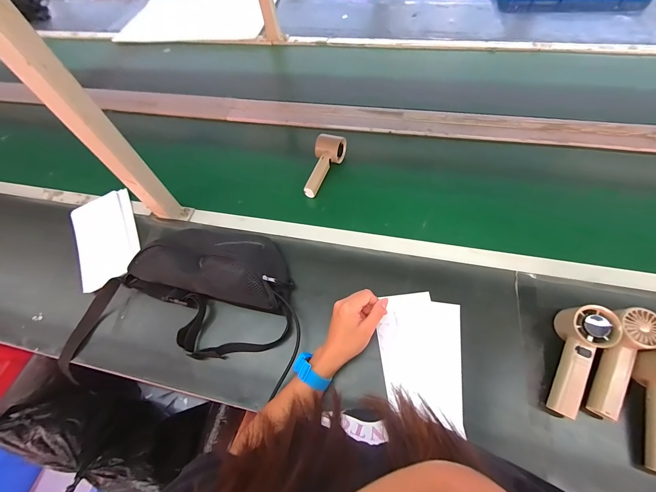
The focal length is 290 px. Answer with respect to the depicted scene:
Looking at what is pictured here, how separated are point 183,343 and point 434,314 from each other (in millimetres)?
426

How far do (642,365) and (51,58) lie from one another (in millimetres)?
889

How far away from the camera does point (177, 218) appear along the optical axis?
61.2 centimetres

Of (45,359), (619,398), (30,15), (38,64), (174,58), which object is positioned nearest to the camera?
(38,64)

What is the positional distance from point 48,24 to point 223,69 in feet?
2.94

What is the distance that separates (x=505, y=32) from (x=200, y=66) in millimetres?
975

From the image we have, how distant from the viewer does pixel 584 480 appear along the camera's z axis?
14.16 inches

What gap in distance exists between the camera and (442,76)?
3.165 ft

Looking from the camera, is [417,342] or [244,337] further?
[244,337]

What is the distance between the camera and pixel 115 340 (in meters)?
0.52

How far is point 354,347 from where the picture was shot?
1.343 feet

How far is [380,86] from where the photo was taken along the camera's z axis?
3.332ft

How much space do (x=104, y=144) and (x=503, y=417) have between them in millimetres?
727

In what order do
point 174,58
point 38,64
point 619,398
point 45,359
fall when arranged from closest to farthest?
1. point 38,64
2. point 619,398
3. point 45,359
4. point 174,58

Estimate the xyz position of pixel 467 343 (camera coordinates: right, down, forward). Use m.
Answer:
(0.224, 0.156, 0.459)

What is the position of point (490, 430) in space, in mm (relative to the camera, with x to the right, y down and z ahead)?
(232, 263, 408)

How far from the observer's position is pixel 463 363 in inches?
17.55

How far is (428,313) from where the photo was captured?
48.8 centimetres

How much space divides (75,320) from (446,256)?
69.2 cm

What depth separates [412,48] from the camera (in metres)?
0.92

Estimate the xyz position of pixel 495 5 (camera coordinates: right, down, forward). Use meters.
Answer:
(0.574, -0.824, 0.979)

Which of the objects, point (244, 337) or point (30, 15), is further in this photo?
point (30, 15)

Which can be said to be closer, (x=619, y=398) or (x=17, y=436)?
(x=619, y=398)
